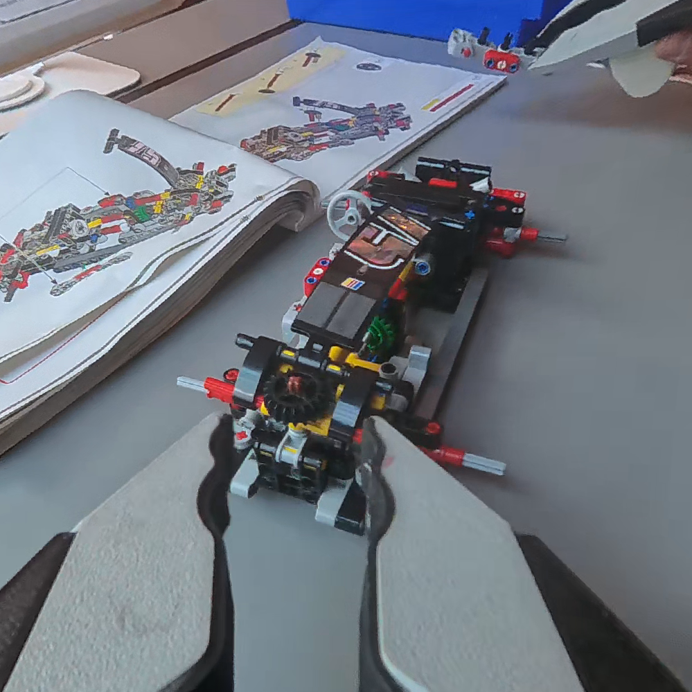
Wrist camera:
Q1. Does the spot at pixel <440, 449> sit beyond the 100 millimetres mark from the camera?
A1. Yes

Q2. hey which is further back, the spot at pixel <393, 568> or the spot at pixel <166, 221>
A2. The spot at pixel <166, 221>

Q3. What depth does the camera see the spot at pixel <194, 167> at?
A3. 369 millimetres

